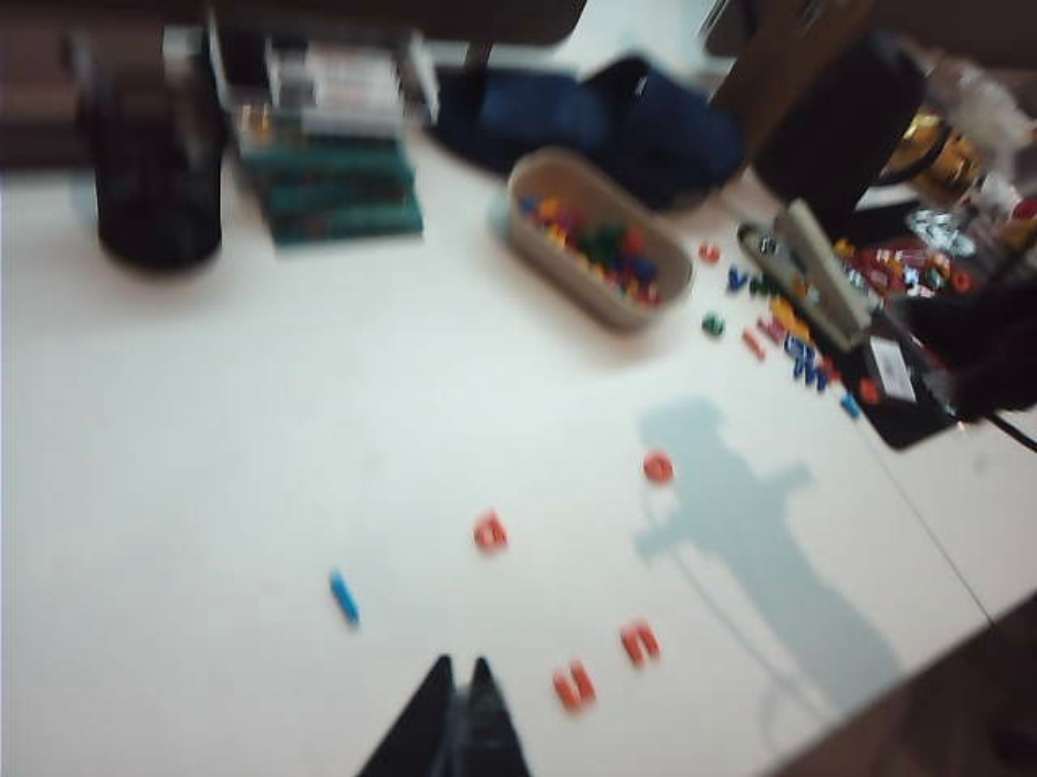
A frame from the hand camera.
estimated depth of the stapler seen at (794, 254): 78.8cm
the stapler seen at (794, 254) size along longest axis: 15.8cm
